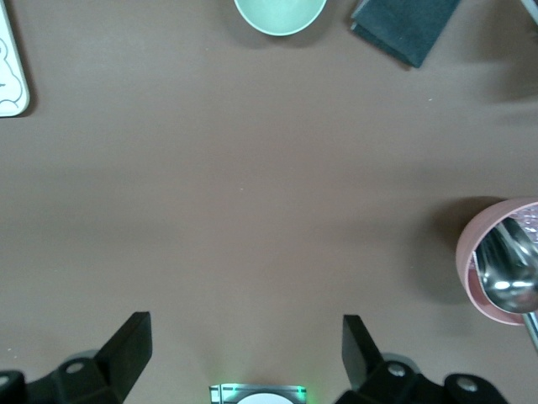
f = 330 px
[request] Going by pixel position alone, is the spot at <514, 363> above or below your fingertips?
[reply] In the photo, the spot at <514, 363> is below the fingertips.
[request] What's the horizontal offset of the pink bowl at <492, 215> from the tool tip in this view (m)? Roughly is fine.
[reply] Something like 0.32 meters right.
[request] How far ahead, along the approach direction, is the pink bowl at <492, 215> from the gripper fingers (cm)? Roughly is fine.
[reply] Approx. 28 centimeters.
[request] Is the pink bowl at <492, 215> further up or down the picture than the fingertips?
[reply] The pink bowl at <492, 215> is further up in the picture.
